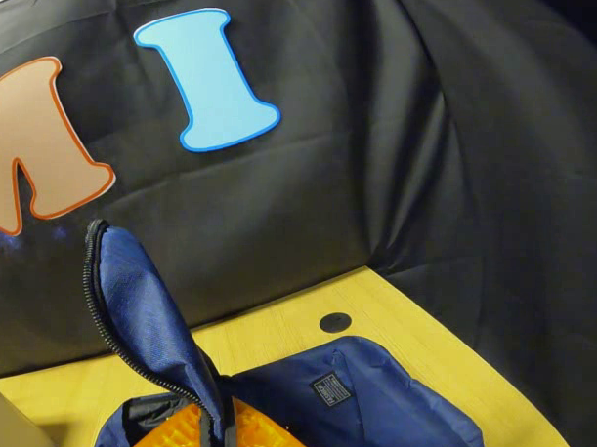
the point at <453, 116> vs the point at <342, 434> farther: The point at <453, 116>.
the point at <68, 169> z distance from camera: 0.331m.
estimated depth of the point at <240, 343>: 0.452m.
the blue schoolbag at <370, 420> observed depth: 0.279m.
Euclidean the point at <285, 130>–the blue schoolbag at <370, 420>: 0.444m.
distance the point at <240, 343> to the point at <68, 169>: 0.394m.
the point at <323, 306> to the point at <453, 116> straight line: 0.489m.
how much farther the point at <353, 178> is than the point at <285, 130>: 0.071m.
